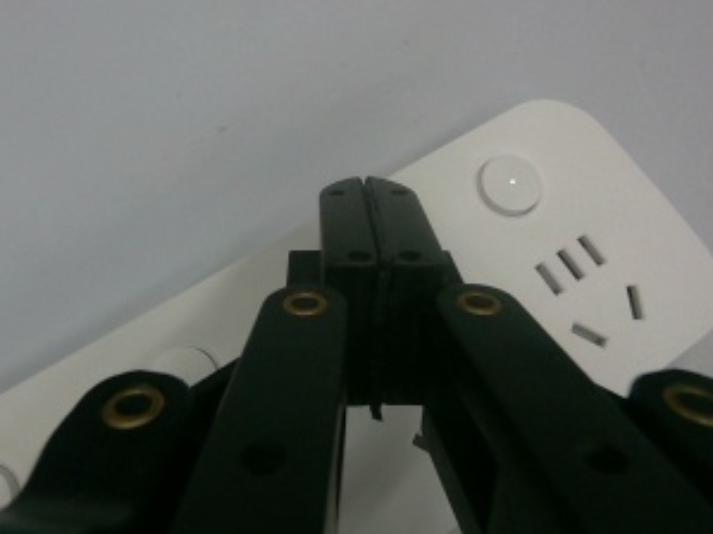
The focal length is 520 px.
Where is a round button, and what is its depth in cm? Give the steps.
Pixel: (506, 175)
Edges: (480, 185), (540, 185)
Size in pixels = 540 - 480 = 60 px
Real size ≈ 1.4 cm
Distance from the camera = focal length × real size / size in pixels = 520 × 1.4 / 60 = 12.1 cm
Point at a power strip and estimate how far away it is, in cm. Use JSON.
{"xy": [559, 230], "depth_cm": 12.0}
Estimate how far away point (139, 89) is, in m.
0.163
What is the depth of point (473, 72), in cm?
17.1
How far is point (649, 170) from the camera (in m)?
0.162
